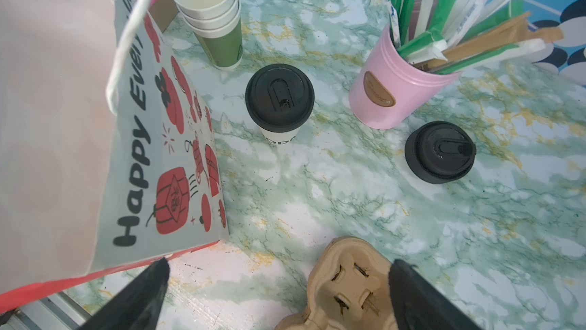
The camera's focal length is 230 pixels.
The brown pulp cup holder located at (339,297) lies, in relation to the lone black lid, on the left side of it in the image.
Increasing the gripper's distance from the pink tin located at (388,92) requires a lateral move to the left.
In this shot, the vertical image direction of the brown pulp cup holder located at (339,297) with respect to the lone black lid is down.
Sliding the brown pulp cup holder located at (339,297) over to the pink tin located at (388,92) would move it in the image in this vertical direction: up.
